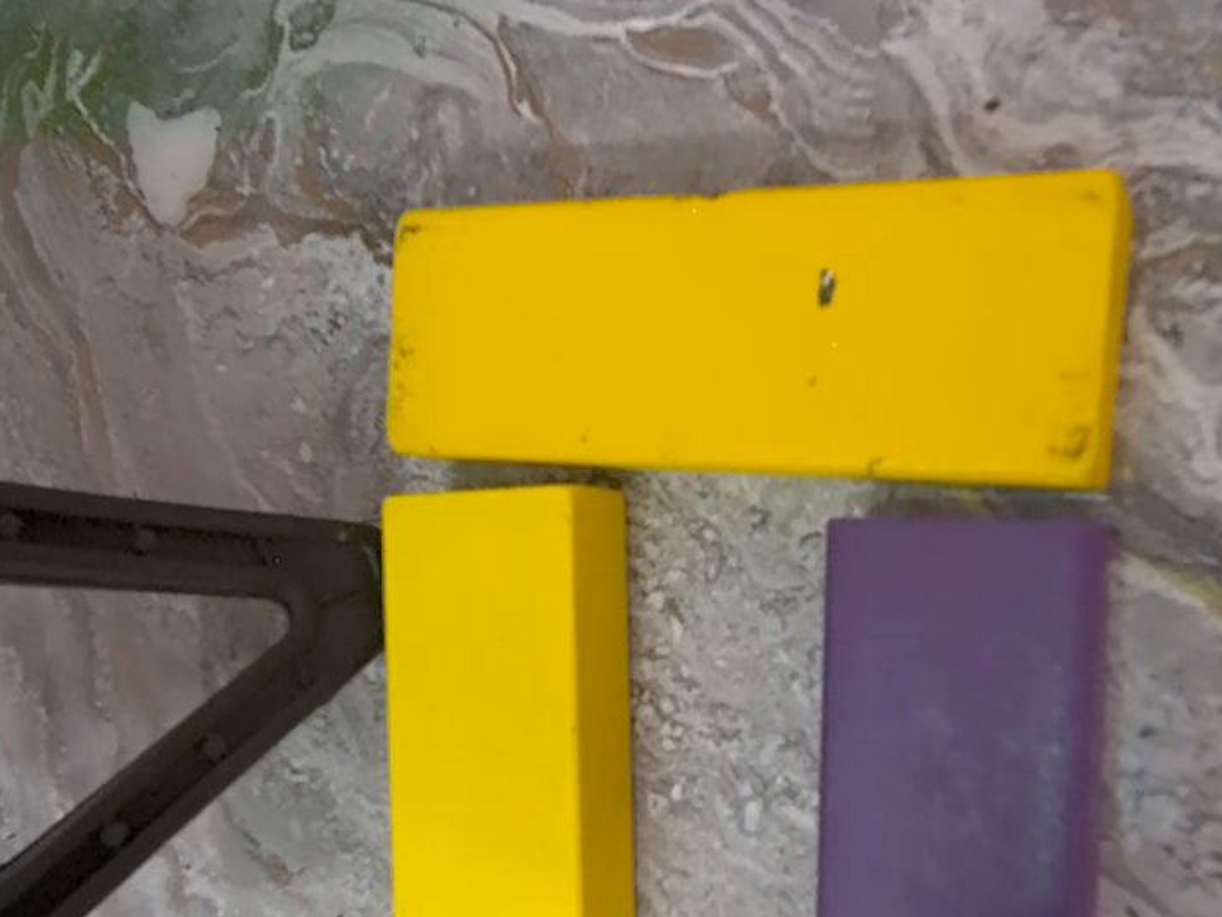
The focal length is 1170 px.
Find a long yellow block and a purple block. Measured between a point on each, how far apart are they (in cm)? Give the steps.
Long yellow block: at (881, 334), depth ≈ 12.6 cm
Purple block: at (962, 722), depth ≈ 12.3 cm
Gap across the image ≈ 4.0 cm
Depth gap = 12.6 − 12.3 = 0.3 cm
Total distance = √(gap across the image² + depth gap²) = √(4.0² + 0.3²) = 4.0 cm
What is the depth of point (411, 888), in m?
0.155
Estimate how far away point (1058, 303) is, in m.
0.118
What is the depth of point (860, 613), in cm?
12.8
